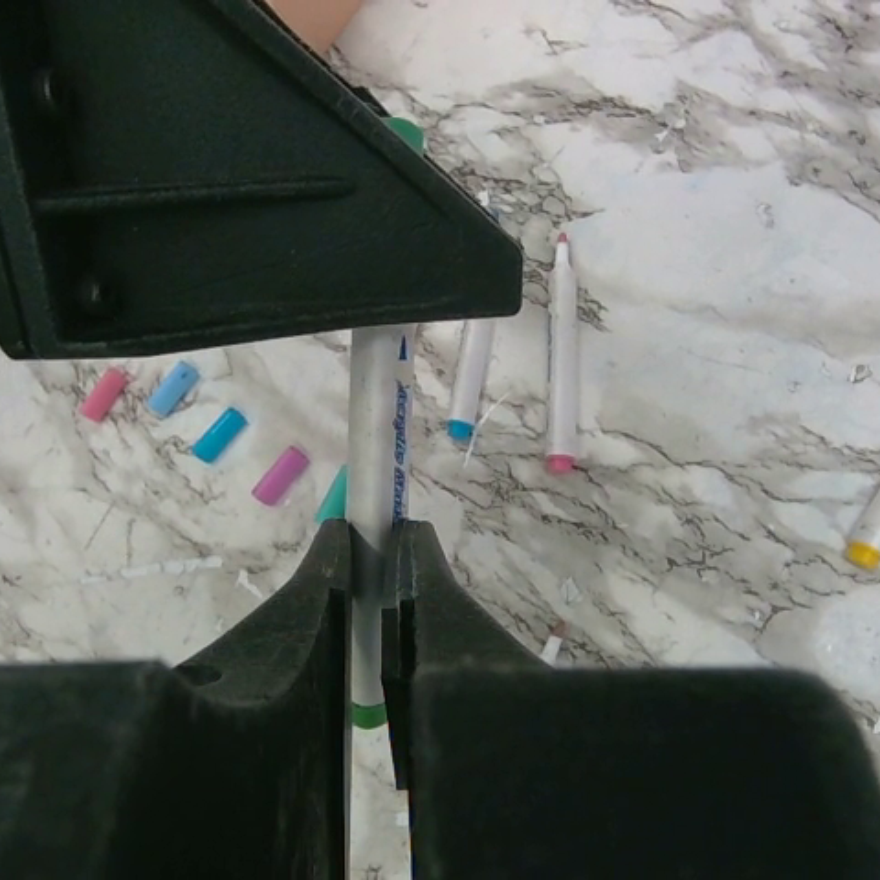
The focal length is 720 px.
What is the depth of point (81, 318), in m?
0.12
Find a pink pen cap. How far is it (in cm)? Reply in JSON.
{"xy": [292, 462], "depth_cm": 35.6}
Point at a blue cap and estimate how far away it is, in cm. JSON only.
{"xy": [231, 422], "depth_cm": 37.3}
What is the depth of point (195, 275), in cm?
12.4
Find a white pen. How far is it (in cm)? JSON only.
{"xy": [561, 288], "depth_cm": 32.3}
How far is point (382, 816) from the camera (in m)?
0.31
